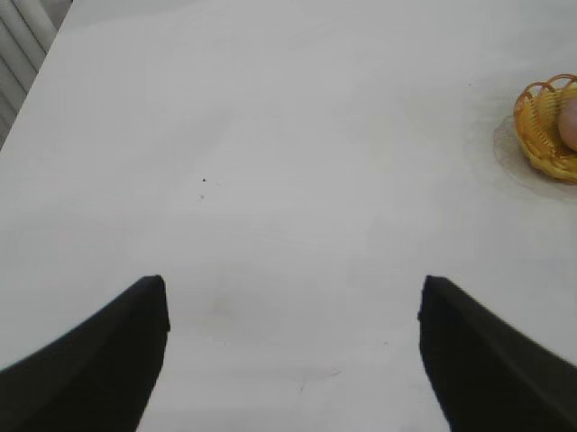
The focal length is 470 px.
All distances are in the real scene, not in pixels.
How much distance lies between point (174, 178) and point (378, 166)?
201 millimetres

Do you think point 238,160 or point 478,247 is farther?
point 238,160

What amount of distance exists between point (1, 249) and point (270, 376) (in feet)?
0.87

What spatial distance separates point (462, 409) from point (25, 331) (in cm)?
37.0

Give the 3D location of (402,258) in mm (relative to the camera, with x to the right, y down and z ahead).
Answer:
(92, 47, 397)

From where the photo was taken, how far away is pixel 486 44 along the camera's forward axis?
23.05 inches

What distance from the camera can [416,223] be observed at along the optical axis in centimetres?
41.9

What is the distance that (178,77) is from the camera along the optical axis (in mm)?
549

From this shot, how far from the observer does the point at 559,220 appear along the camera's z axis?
41.9cm

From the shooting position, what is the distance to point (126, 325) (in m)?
0.10

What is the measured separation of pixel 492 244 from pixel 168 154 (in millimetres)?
321

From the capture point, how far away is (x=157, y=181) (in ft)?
1.50

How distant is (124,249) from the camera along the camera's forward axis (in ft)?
1.35

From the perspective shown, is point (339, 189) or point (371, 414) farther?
point (339, 189)

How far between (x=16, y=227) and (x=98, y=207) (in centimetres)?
7.2

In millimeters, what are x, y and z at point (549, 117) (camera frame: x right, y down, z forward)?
(259, -88, 476)

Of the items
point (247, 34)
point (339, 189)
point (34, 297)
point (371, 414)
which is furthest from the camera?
point (247, 34)

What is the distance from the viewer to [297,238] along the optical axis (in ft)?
1.35

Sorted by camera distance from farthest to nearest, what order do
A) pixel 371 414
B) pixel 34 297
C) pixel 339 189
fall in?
1. pixel 339 189
2. pixel 34 297
3. pixel 371 414

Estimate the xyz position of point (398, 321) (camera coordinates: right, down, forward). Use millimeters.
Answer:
(81, 91, 362)

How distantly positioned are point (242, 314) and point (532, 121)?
0.34 m

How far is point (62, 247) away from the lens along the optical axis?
413 mm

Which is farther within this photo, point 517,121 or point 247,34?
point 247,34
